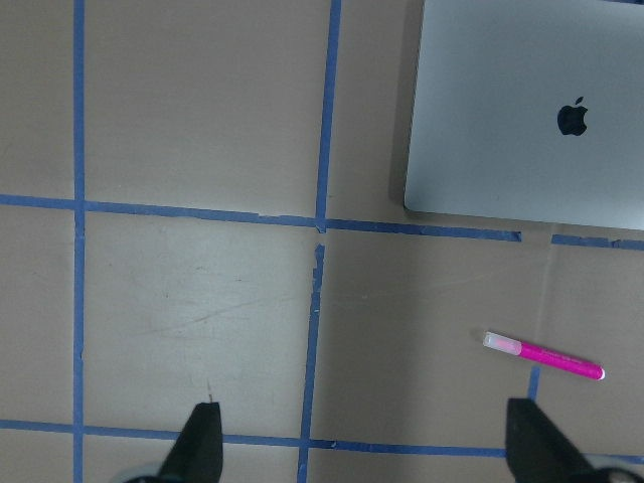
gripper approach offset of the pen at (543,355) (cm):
32.1
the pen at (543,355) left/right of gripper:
right
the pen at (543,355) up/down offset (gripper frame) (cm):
down: 9.7
